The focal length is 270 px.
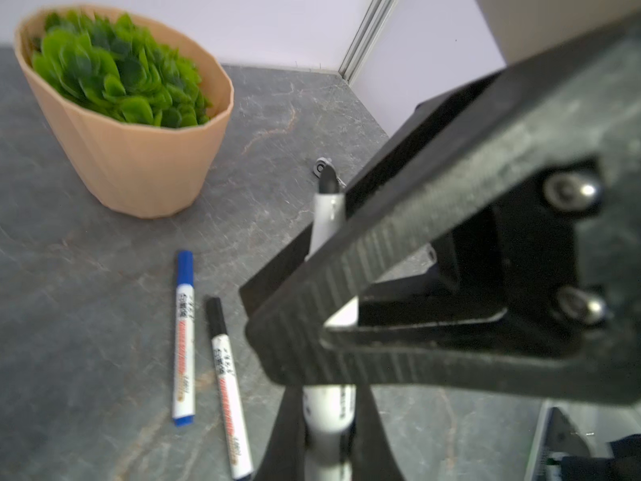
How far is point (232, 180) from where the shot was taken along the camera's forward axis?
0.347 m

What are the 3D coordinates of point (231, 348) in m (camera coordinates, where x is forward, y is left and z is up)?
(0.252, 0.082, -0.093)

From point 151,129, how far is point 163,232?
12.3 cm

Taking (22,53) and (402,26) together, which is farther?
(402,26)

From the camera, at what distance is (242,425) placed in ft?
0.716

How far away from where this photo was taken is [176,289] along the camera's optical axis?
254mm

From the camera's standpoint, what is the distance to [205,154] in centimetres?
23.6

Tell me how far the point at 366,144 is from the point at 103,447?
1.742ft

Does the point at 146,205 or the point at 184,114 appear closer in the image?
the point at 184,114

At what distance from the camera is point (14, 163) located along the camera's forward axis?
9.70 inches

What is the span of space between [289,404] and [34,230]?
0.931 ft

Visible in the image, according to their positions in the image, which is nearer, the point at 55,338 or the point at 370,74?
the point at 55,338

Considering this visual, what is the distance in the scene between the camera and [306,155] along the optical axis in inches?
17.32

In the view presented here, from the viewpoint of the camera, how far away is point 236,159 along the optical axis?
1.209 feet

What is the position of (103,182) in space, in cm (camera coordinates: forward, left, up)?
(22.1, 17.7, 4.4)

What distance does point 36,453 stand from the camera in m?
0.173

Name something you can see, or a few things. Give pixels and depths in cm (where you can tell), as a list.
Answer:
- white pen (325,215)
- plant pot (131,166): 20.3 cm

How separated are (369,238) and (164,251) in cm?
27.2
